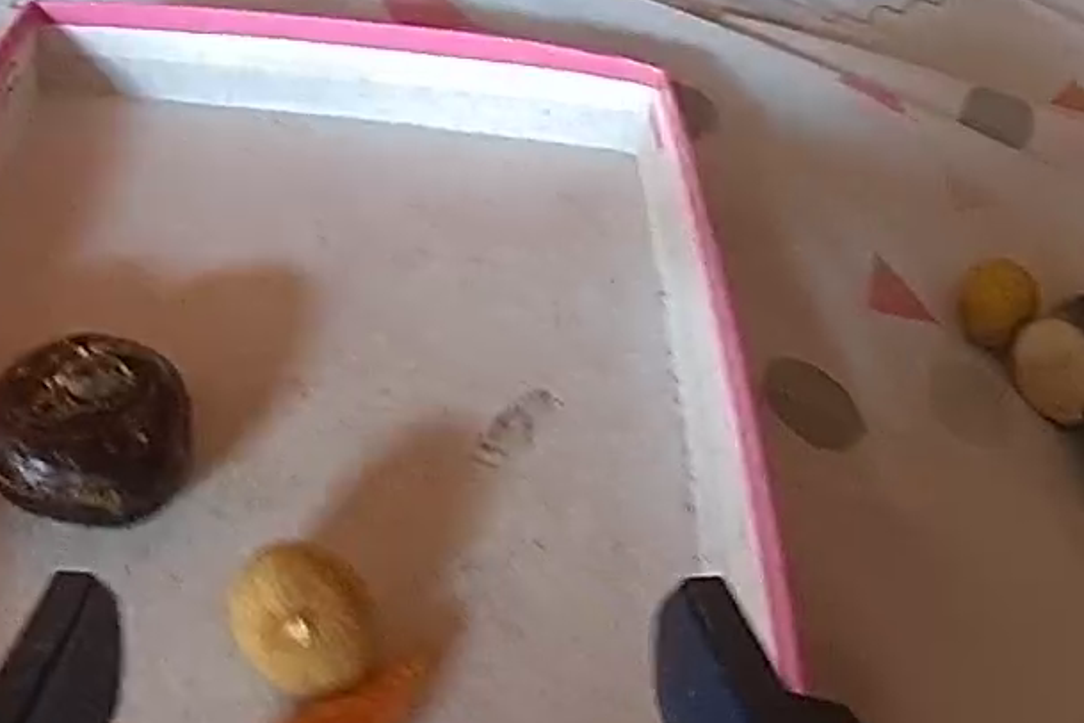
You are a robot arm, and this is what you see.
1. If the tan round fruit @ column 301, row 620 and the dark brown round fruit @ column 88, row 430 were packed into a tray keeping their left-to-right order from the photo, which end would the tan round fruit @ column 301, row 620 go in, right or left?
Right
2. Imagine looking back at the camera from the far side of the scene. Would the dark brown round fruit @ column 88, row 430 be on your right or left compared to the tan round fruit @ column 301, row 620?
Right
